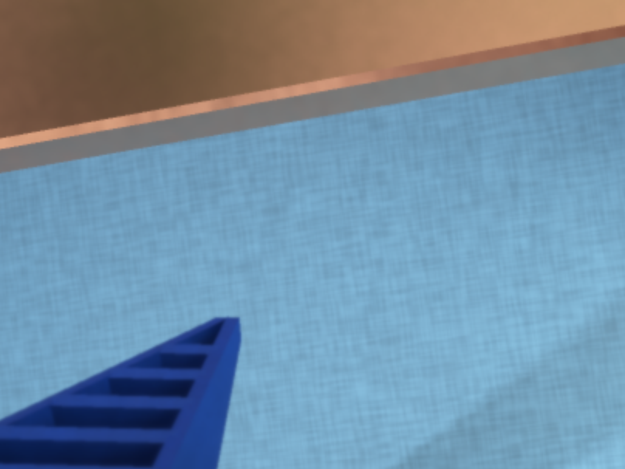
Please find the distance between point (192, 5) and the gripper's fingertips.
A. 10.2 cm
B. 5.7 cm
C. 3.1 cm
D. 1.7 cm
A.
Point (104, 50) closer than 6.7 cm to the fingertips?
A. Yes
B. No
B.
